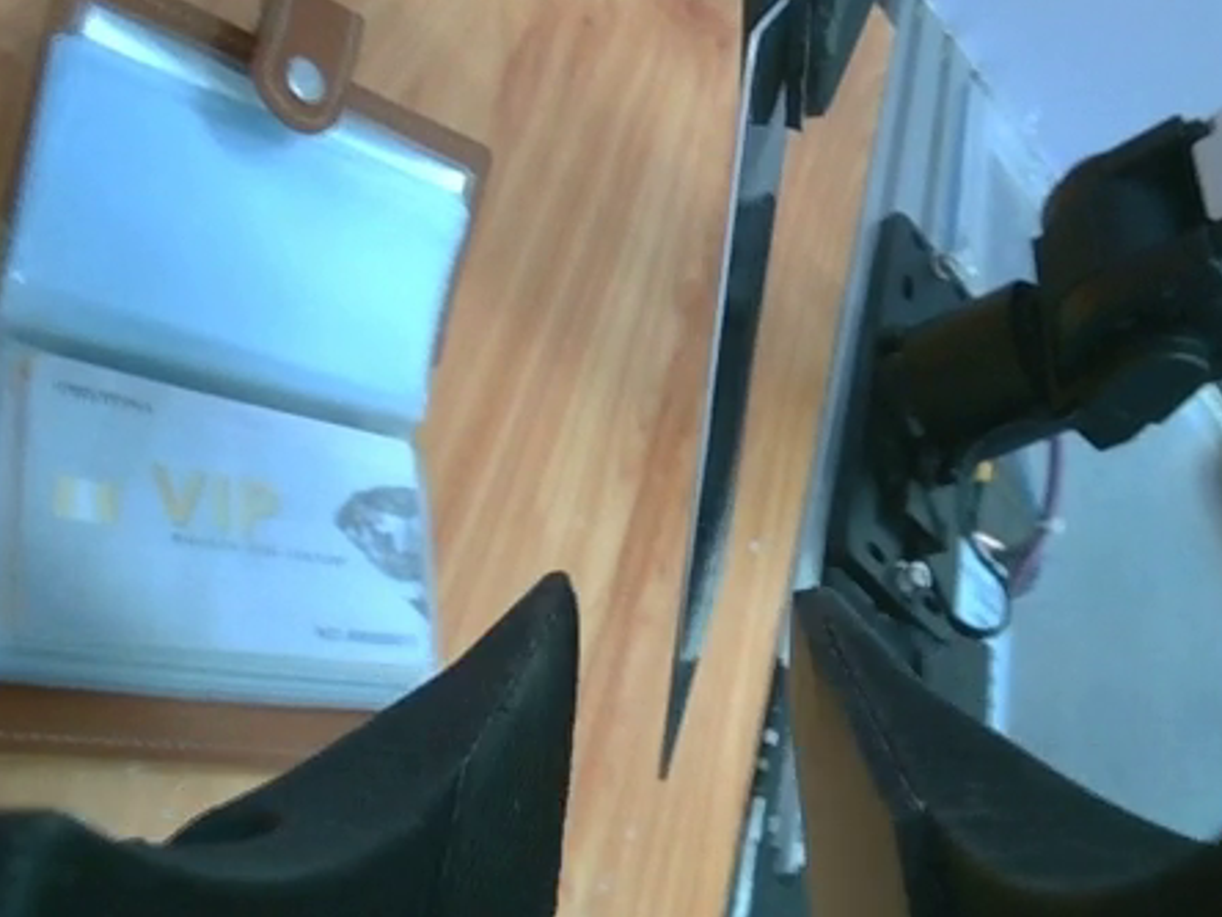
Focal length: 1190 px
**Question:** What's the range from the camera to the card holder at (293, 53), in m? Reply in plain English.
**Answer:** The z-distance from the camera to the card holder at (293, 53) is 0.25 m.

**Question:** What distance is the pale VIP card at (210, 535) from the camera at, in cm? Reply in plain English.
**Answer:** The pale VIP card at (210, 535) has a depth from the camera of 23 cm.

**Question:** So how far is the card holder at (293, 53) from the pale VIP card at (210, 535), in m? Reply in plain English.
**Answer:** The distance of the card holder at (293, 53) from the pale VIP card at (210, 535) is about 0.10 m.

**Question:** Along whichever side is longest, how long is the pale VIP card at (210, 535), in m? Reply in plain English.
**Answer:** The maximum extent of the pale VIP card at (210, 535) is roughly 0.09 m.

